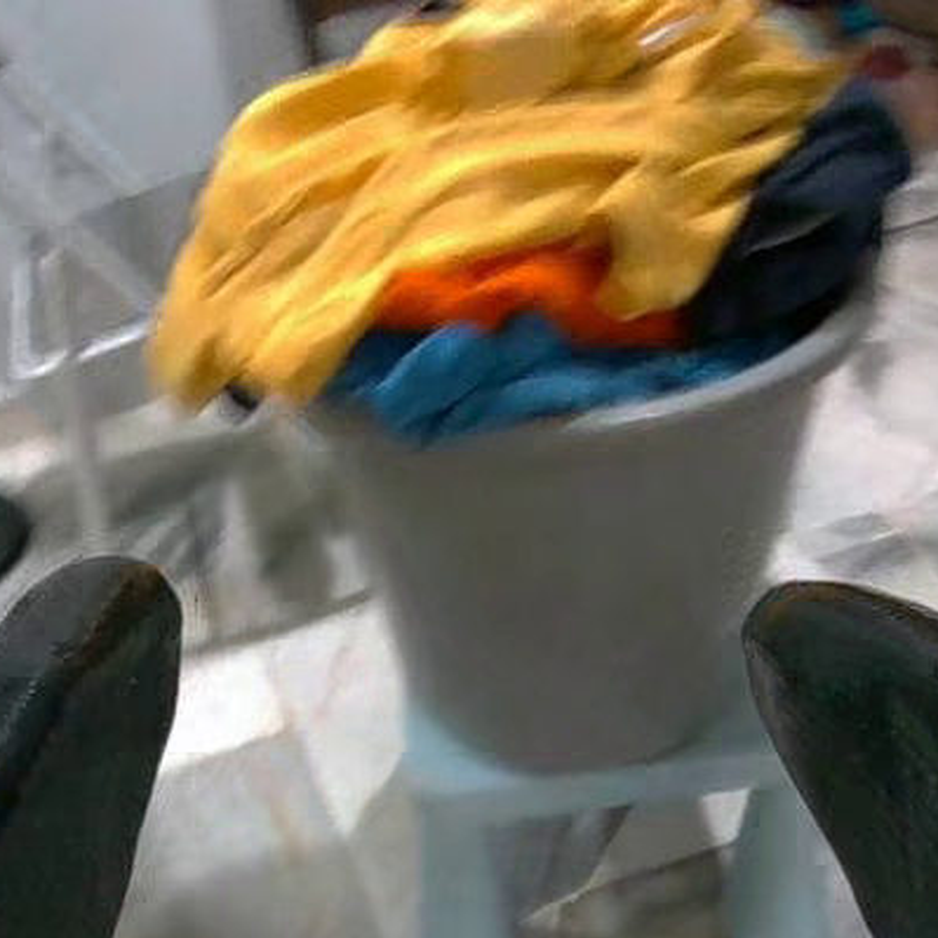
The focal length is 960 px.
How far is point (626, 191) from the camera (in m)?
0.411
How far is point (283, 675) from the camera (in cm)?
110.7
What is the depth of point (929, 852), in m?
0.074
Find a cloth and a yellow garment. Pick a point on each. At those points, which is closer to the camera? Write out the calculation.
Cloth: pixel (454, 382), depth ~ 36.6 cm
Yellow garment: pixel (501, 128), depth ~ 41.9 cm
Depths: 36.6 < 41.9
Closer to the camera: cloth
